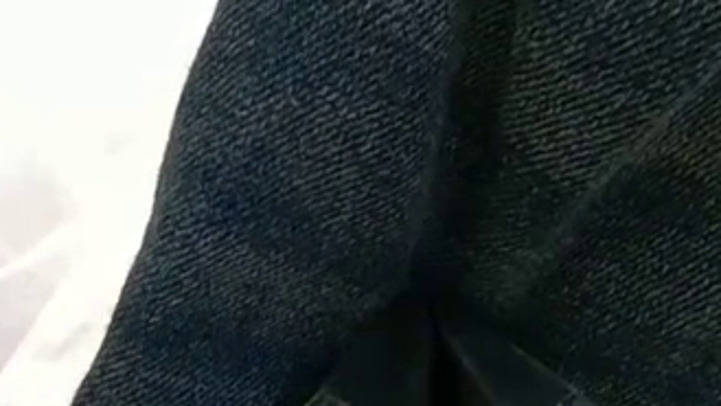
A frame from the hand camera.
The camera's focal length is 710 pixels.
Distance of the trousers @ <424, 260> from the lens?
The trousers @ <424, 260> sits about 10.6 cm away.
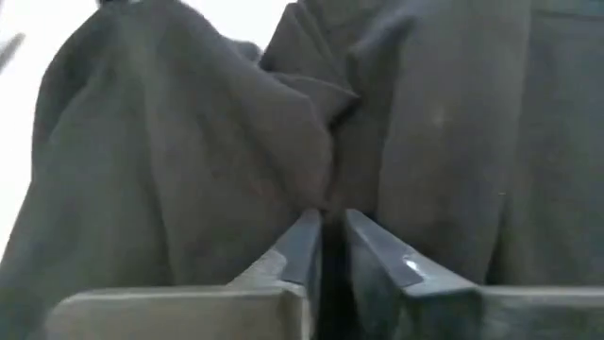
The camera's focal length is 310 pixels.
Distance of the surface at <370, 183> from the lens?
The surface at <370, 183> sits about 10.4 cm away.
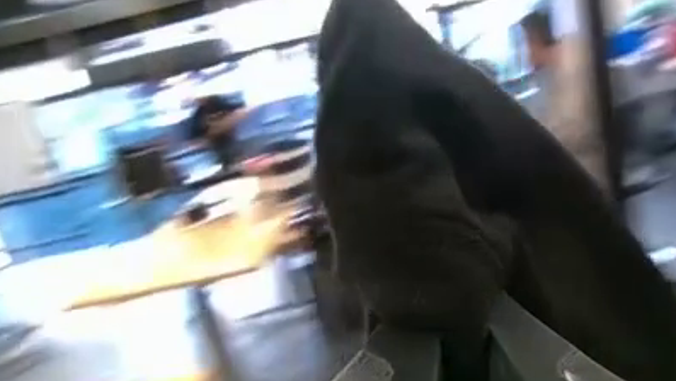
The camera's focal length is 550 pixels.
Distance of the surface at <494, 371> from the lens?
The surface at <494, 371> sits about 7.4 cm away.
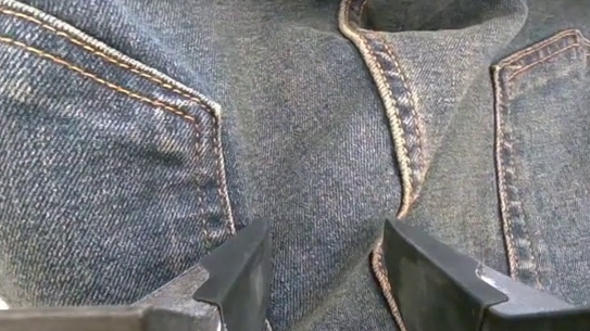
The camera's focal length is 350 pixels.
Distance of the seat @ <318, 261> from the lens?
The seat @ <318, 261> sits about 11.4 cm away.
